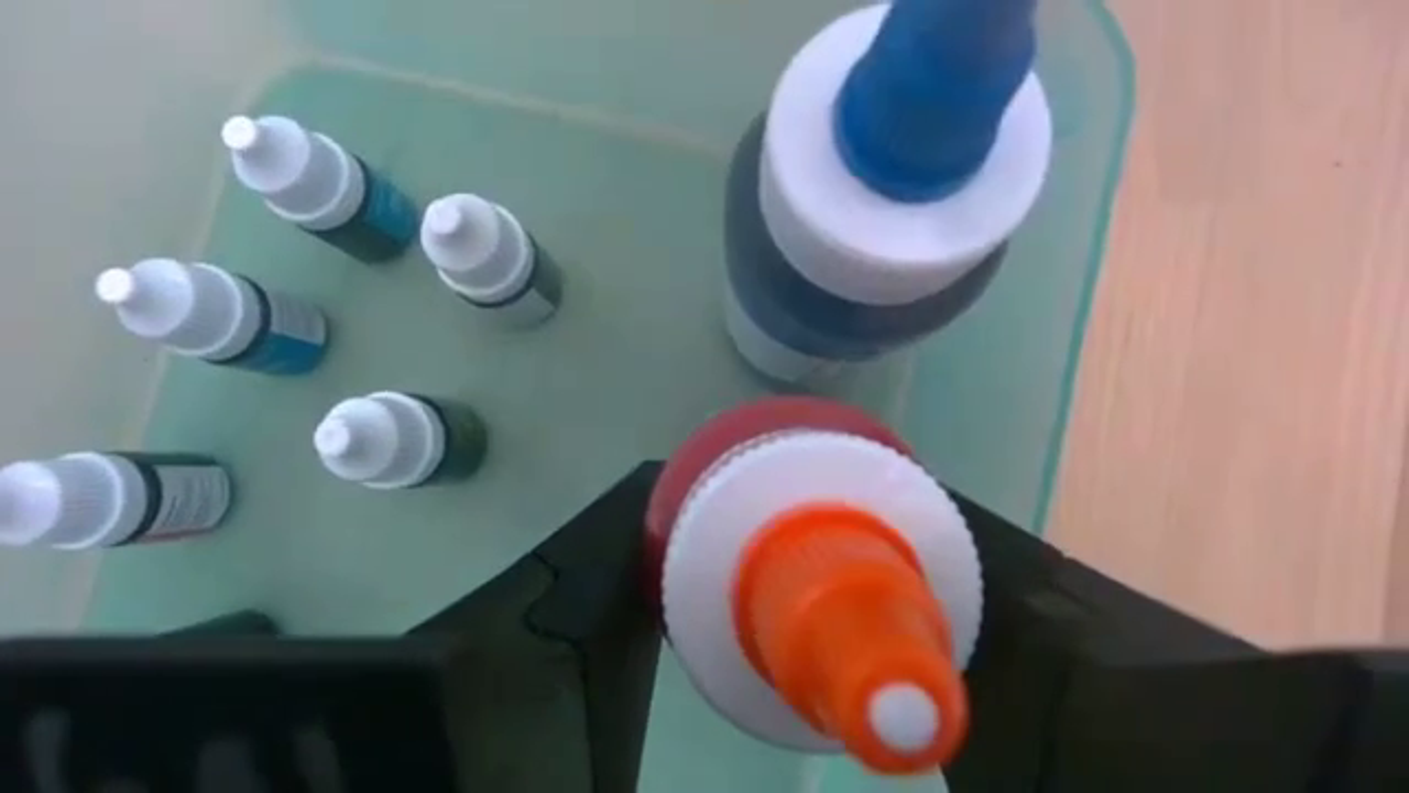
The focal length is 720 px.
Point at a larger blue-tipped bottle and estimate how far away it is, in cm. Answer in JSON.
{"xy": [901, 170], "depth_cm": 6.4}
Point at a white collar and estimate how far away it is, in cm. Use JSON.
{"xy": [703, 490], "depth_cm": 7.0}
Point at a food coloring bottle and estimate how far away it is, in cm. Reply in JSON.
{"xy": [815, 560], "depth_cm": 5.9}
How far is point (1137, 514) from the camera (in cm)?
15.6
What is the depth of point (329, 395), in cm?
16.7
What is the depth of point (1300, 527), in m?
0.154
